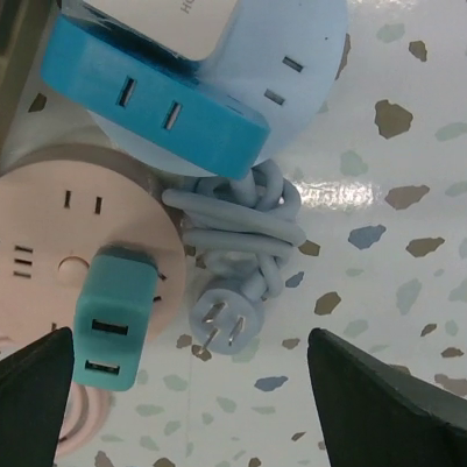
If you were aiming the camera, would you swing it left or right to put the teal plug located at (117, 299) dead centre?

left

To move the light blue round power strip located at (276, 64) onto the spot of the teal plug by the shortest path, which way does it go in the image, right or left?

left

